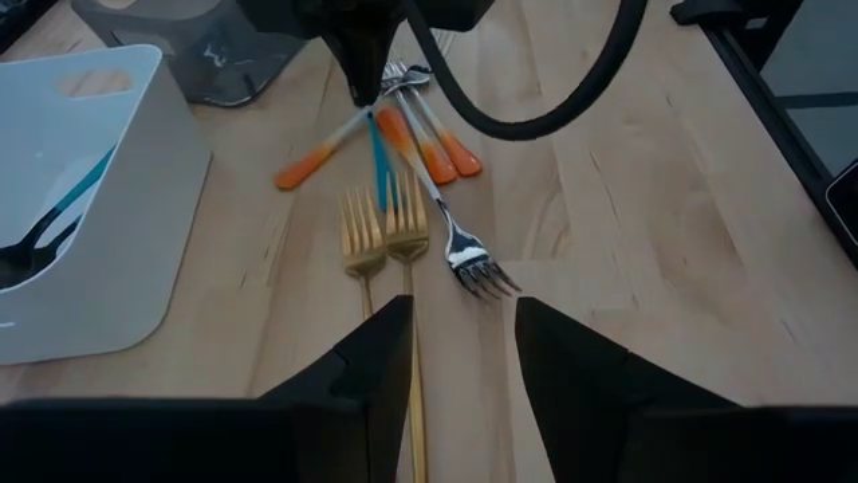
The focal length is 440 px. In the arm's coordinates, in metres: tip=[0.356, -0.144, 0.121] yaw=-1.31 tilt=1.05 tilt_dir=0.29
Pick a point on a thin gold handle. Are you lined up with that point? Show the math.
Thin gold handle: pixel (418, 415)
Spot straight below the gripper: (471, 452)
Error right in the image ~ -0.024 m
Error up in the image ~ 0.017 m
Image right, in the arm's axes = (cos(yaw), sin(yaw)) = (cos(-1.31), sin(-1.31)) = (0.258, -0.966)
Image up, in the arm's axes = (-sin(yaw), cos(yaw)) = (0.966, 0.258)
Move = error right * image right + error up * image up = -0.024 * (0.258, -0.966) + 0.017 * (0.966, 0.258) = (0.010, 0.028) m
Target = tip + move = (0.356, -0.144) + (0.010, 0.028) = (0.366, -0.116) m
Length of the move = sqrt(0.010**2 + 0.028**2) = 0.030 m
Lined up (within 0.02 m)? 0.030 >= 0.02, so no
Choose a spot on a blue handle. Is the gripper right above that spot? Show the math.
Blue handle: pixel (82, 183)
Spot straight below the gripper: (471, 452)
Error right in the image ~ -0.245 m
Error up in the image ~ 0.156 m
Image right, in the arm's axes = (cos(yaw), sin(yaw)) = (cos(-1.31), sin(-1.31)) = (0.258, -0.966)
Image up, in the arm's axes = (-sin(yaw), cos(yaw)) = (0.966, 0.258)
Move = error right * image right + error up * image up = -0.245 * (0.258, -0.966) + 0.156 * (0.966, 0.258) = (0.087, 0.277) m
Target = tip + move = (0.356, -0.144) + (0.087, 0.277) = (0.443, 0.133) m
Length of the move = sqrt(0.087**2 + 0.277**2) = 0.290 m
Lined up (within 0.02 m)? 0.290 >= 0.02, so no
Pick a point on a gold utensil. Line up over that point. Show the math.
Gold utensil: pixel (362, 240)
Spot straight below the gripper: (471, 452)
Error right in the image ~ -0.063 m
Error up in the image ~ 0.125 m
Image right, in the arm's axes = (cos(yaw), sin(yaw)) = (cos(-1.31), sin(-1.31)) = (0.258, -0.966)
Image up, in the arm's axes = (-sin(yaw), cos(yaw)) = (0.966, 0.258)
Move = error right * image right + error up * image up = -0.063 * (0.258, -0.966) + 0.125 * (0.966, 0.258) = (0.104, 0.093) m
Target = tip + move = (0.356, -0.144) + (0.104, 0.093) = (0.460, -0.051) m
Length of the move = sqrt(0.104**2 + 0.093**2) = 0.140 m
Lined up already (within 0.02 m)? 0.140 >= 0.02, so no
